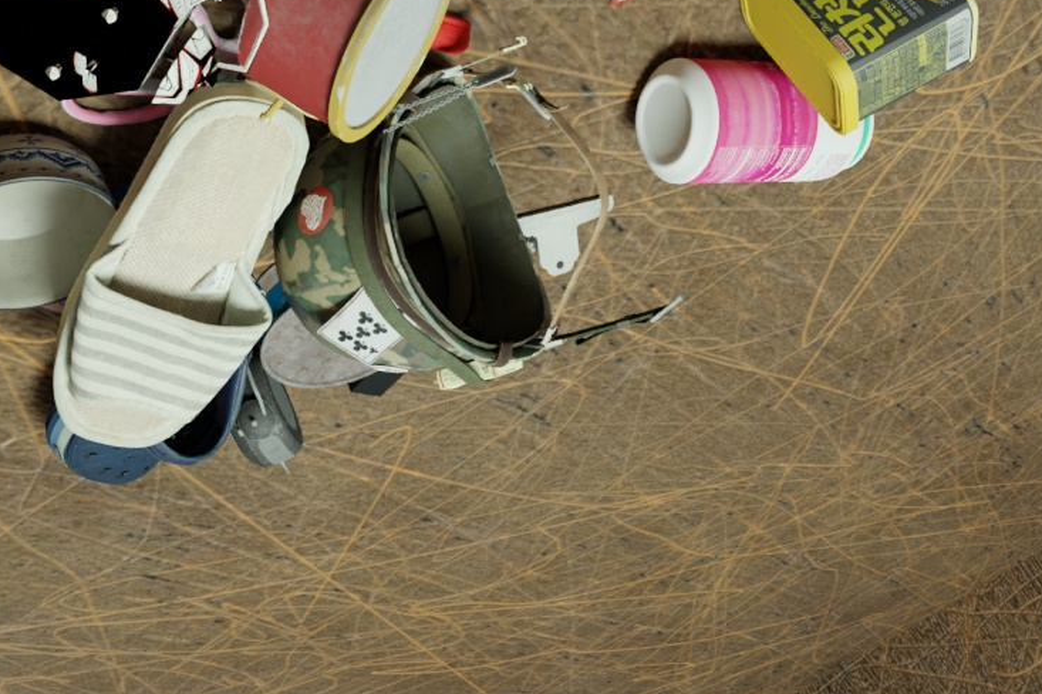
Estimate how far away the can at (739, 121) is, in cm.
95.1
